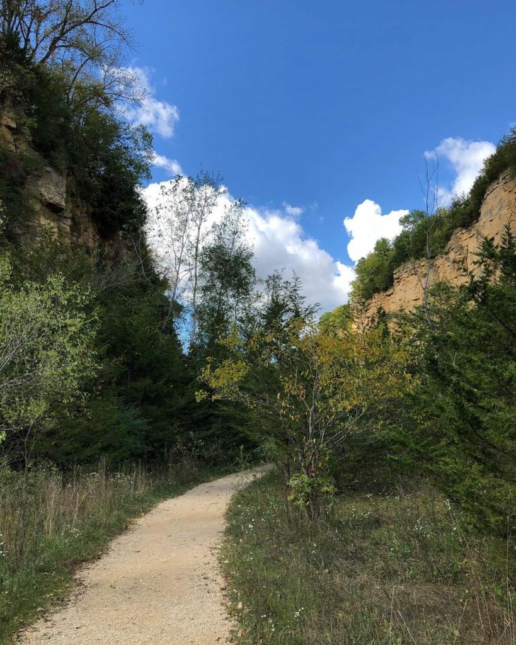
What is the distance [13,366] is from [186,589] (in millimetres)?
6086

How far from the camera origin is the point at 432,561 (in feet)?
14.4

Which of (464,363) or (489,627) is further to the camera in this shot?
(464,363)

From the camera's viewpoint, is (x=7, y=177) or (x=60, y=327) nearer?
(x=60, y=327)

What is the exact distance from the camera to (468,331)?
433 cm

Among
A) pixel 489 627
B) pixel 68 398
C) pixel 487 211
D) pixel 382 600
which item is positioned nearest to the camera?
pixel 489 627

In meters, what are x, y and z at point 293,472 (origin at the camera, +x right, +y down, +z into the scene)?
(0.63, 2.61, 6.95)

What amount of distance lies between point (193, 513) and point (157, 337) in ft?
31.4

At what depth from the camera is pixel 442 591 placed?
3820 mm

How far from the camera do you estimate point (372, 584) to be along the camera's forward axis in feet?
13.3

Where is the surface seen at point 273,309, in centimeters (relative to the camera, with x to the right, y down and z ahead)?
(61, -50, 1548)

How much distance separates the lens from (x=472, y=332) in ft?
13.8

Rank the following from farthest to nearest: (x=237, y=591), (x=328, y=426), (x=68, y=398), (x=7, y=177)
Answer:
(x=7, y=177), (x=68, y=398), (x=328, y=426), (x=237, y=591)

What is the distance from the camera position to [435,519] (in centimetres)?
561

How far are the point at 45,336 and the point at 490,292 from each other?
318 inches

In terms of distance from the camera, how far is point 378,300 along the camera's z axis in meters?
32.7

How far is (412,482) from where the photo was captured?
855 centimetres

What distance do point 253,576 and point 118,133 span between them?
83.7ft

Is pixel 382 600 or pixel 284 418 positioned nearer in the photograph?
pixel 382 600

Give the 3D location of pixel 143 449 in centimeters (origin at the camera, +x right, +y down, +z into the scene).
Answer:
(-402, 447, 1404)

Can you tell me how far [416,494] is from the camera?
7.63m

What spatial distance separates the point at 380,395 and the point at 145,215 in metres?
21.7

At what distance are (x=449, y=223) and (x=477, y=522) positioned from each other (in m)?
23.6
